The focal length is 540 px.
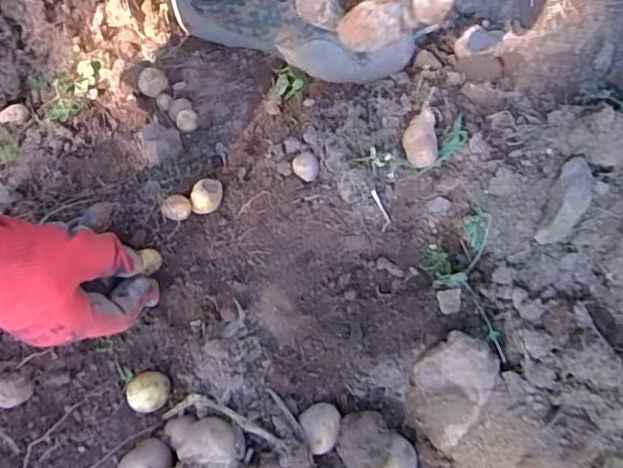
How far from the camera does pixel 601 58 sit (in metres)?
0.435

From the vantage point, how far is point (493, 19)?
0.487m

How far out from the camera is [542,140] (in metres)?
0.375

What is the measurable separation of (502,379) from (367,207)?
0.149 metres

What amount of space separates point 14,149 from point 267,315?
26.8 cm

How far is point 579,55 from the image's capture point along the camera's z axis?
17.51 inches

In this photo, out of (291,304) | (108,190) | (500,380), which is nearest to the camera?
(500,380)

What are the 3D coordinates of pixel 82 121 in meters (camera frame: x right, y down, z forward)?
(-0.197, -0.097, 0.462)

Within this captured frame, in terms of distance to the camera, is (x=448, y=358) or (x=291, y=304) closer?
(x=448, y=358)

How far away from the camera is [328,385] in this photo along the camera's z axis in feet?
1.216

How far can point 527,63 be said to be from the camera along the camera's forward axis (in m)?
0.450

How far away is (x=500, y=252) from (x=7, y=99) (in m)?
0.450

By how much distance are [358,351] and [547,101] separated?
244 mm

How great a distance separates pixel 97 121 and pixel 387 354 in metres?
0.313

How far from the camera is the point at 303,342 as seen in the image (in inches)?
14.87

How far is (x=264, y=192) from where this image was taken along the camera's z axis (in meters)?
0.400

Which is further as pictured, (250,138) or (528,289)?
(250,138)

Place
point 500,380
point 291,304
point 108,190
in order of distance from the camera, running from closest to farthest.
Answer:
point 500,380, point 291,304, point 108,190

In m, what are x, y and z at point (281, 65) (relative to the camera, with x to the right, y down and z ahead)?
(-0.028, -0.154, 0.490)

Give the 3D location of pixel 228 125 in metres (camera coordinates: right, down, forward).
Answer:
(-0.072, -0.094, 0.465)

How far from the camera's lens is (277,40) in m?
0.455

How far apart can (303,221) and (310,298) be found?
0.057 metres

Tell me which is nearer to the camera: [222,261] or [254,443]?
[254,443]
